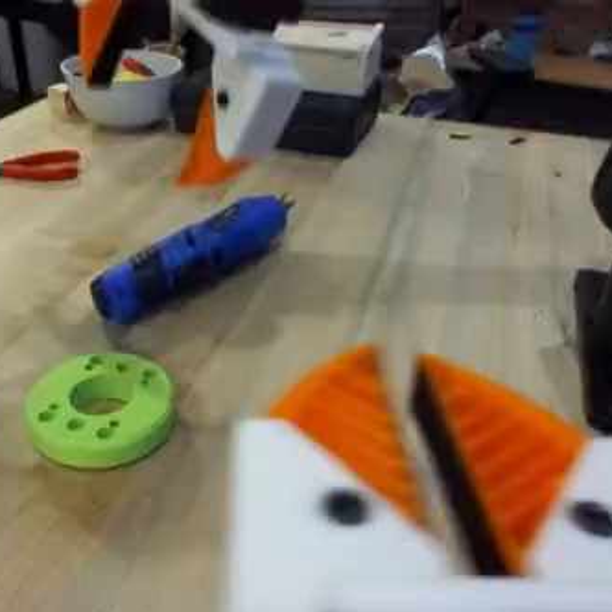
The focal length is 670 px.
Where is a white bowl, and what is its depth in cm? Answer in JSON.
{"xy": [126, 104], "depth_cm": 80.8}
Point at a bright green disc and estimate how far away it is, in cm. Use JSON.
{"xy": [102, 397], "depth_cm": 42.2}
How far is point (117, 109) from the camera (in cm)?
81.5
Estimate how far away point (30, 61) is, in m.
2.601
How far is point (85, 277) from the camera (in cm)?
55.5
